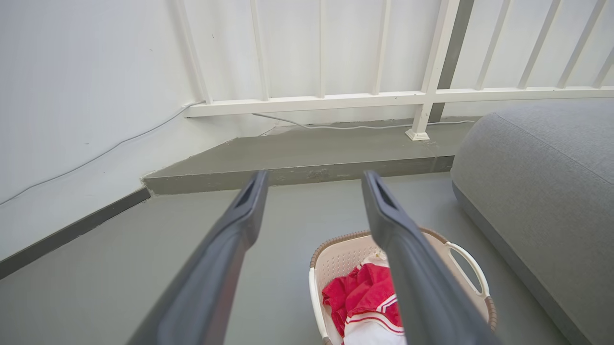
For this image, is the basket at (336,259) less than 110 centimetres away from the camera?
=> Yes.
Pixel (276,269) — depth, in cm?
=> 57.6
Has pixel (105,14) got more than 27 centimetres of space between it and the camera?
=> Yes.
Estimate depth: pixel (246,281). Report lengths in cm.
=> 55.3
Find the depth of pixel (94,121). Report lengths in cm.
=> 60.2
